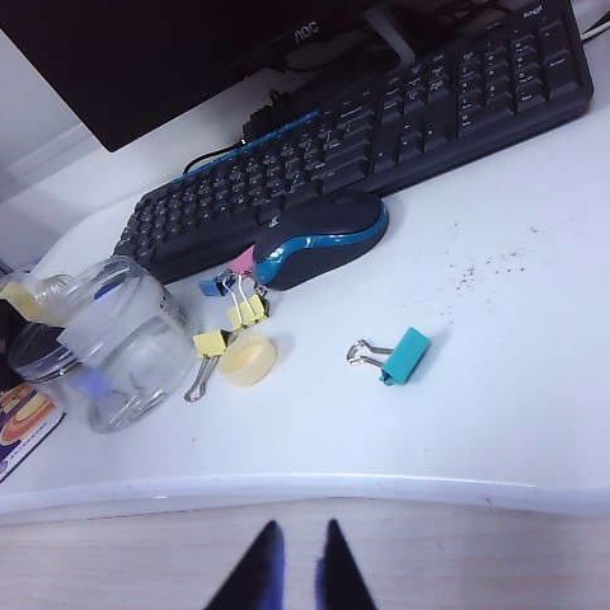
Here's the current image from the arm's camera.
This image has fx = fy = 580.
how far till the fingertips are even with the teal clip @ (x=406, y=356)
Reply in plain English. The approach depth from the fingertips to the teal clip @ (x=406, y=356) is about 15.0 centimetres.
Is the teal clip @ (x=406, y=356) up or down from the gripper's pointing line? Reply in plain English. In the end effector's frame, pointing straight at the teal clip @ (x=406, y=356) requires the gripper to move down.
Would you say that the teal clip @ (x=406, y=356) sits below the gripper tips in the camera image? No.
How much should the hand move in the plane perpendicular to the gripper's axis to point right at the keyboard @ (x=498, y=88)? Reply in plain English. The horizontal and vertical correction to target the keyboard @ (x=498, y=88) is 9.2 centimetres to the right and 0.4 centimetres up.
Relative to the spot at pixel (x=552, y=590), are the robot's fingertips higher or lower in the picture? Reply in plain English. The robot's fingertips are higher in the picture.
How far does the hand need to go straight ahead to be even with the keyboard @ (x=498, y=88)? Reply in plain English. Along where the gripper points, the separation between its tips and the keyboard @ (x=498, y=88) is 33.3 centimetres.
